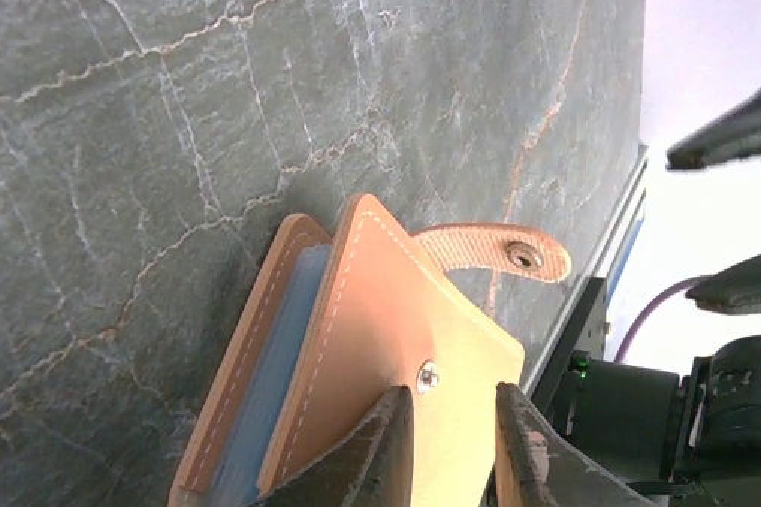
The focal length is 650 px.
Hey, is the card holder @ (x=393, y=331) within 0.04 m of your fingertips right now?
yep
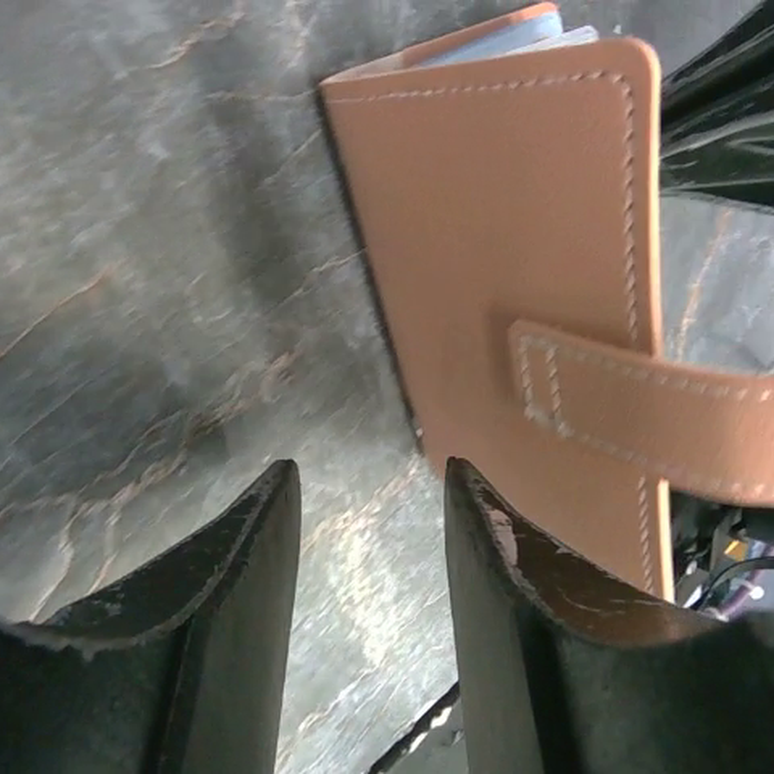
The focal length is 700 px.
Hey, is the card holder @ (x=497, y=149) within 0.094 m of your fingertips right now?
yep
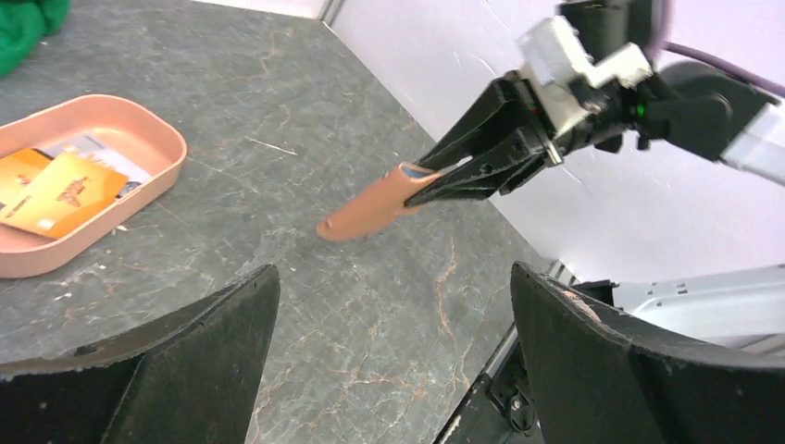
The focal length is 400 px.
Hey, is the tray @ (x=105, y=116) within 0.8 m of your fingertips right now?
yep
